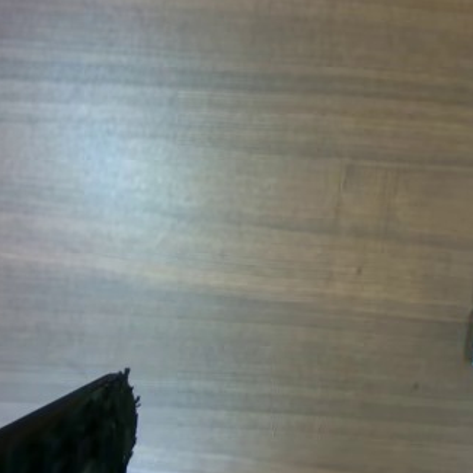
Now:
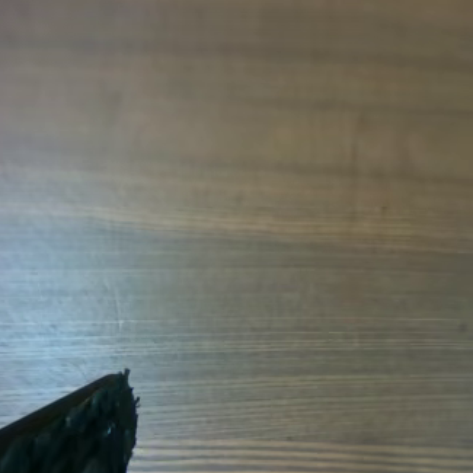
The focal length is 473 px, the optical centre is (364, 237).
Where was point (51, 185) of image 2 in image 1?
[57, 234]
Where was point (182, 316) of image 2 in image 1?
[175, 359]
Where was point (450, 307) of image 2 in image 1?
[408, 368]
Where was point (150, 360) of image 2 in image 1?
[147, 393]
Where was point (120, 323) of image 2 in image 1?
[126, 362]
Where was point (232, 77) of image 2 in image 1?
[217, 114]
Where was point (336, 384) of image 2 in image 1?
[299, 423]
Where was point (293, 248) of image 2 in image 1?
[270, 305]
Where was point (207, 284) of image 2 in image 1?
[195, 333]
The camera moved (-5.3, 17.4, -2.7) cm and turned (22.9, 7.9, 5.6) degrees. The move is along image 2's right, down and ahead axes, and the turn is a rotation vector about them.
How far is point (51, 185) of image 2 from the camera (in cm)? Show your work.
Match in image 1: (57, 234)
Lens distortion: small
Without the rotation = (57, 234) rotated by (-22.9, -7.9, -5.6) degrees = (-74, 488)
Shift in y = 488 - 185 = 303 px
Pixels from centre = 488 - 237 = 251 px
Depth = (focal length × move down - pixels from centre × move ahead) / shift = (473 × 17.4 - 251 × (-2.7)) / 303 = (8230.2 - (-677.7)) / 303 = 8907.9 / 303 = 29.4 cm
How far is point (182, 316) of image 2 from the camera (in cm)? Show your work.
Match in image 1: (175, 359)
Lens distortion: small
Without the rotation = (175, 359) rotated by (-22.9, -7.9, -5.6) degrees = (64, 650)
Shift in y = 650 - 316 = 334 px
Pixels from centre = 650 - 237 = 413 px
Depth = (focal length × move down - pixels from centre × move ahead) / shift = (473 × 17.4 - 413 × (-2.7)) / 334 = (8230.2 - (-1115.1)) / 334 = 9345.3 / 334 = 28.0 cm
